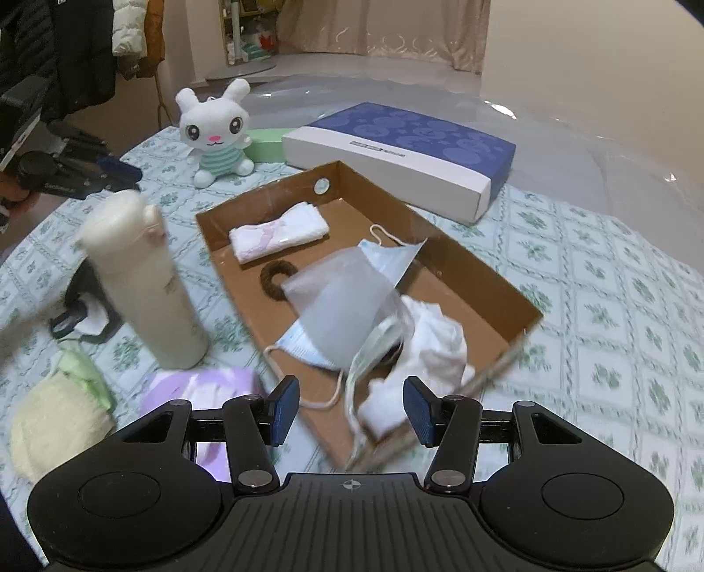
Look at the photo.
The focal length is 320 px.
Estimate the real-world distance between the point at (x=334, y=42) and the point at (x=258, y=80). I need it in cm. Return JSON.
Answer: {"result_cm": 77}
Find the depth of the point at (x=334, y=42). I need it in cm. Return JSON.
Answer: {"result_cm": 160}
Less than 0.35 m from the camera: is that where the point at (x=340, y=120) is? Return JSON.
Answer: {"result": false}
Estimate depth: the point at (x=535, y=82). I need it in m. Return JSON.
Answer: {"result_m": 0.82}
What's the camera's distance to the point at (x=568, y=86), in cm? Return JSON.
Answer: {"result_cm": 76}
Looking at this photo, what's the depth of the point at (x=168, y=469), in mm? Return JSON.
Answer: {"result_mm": 54}
